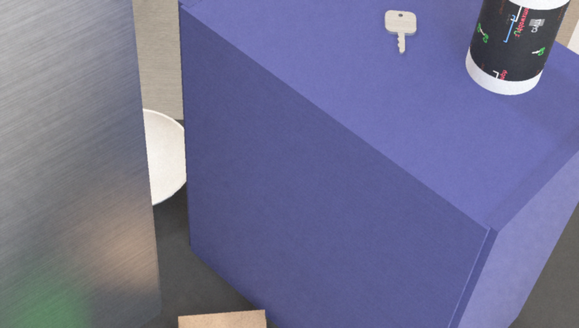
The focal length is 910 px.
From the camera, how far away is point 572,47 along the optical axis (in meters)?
2.120

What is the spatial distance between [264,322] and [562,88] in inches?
16.23

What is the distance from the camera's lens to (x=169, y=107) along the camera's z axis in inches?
84.05

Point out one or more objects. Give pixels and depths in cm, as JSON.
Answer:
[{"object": "key", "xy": [400, 26], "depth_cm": 74.5}]

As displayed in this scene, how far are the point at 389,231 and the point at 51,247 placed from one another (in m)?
0.285

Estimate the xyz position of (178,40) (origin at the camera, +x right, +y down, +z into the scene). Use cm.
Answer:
(-27.9, -31.0, 227.5)

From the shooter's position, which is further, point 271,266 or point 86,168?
point 271,266

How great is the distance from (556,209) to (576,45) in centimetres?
143.6

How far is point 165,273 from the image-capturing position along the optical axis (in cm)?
101.6

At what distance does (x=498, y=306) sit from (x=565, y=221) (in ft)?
0.334

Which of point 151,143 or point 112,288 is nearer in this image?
point 112,288

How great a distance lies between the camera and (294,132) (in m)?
0.733

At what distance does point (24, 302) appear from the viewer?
0.792 metres

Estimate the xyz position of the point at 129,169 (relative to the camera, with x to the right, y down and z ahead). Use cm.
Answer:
(-13.6, 0.4, 76.8)

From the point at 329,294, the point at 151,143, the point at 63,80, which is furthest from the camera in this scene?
the point at 151,143

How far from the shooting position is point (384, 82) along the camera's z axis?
0.709m

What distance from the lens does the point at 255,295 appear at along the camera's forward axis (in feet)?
3.217

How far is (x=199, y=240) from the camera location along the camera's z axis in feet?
3.288
